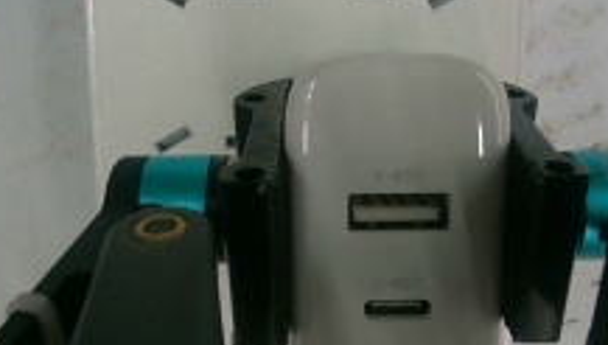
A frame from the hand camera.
How far are the surface at (x=141, y=217) and the surface at (x=424, y=18) from each other? Reply in plain English.
Answer: It's about 6.9 centimeters.
Report the depth value at the surface at (x=424, y=18). Reply in plain English.
Answer: Depth: 11.7 centimeters.
Measure how much further back the surface at (x=575, y=107) is relative to the surface at (x=231, y=147). Reply in plain English.
Answer: 2.7 centimeters behind.
Looking at this photo, what's the depth of the surface at (x=416, y=234)? Reply in plain English.
Answer: The depth is 9.3 centimeters.
In this picture, how far from the camera is the surface at (x=256, y=54)? Reply in plain English.
Answer: Estimated at 12.0 centimeters.
distance from camera to the surface at (x=141, y=217)? Reply in plain English.
Answer: Close to 7.8 centimeters.
